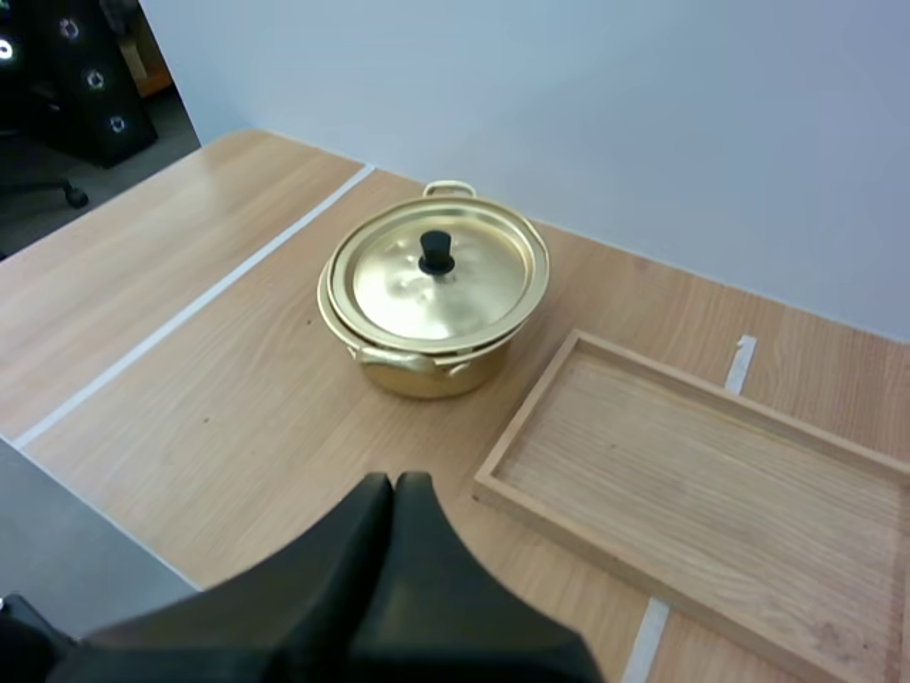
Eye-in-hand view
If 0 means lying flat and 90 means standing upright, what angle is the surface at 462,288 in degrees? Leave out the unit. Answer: 7
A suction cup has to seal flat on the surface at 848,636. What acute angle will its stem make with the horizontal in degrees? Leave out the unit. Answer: 89
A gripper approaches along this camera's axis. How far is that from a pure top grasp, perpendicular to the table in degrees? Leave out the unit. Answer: 42
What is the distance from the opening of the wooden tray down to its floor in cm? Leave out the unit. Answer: 1.5
